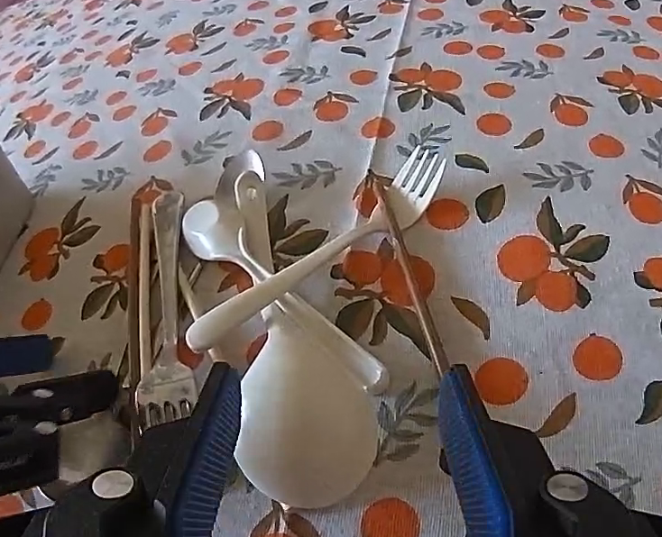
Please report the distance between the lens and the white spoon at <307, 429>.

18.7 centimetres.

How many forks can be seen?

Two forks can be seen.

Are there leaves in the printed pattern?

Yes, there are leaves.

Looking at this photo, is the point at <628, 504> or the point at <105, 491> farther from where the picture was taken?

The point at <628, 504>.

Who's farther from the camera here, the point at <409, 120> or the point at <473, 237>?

The point at <409, 120>.

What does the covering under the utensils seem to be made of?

It seems to be made of woven fabric.

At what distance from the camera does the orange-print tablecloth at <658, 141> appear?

27.4 centimetres.

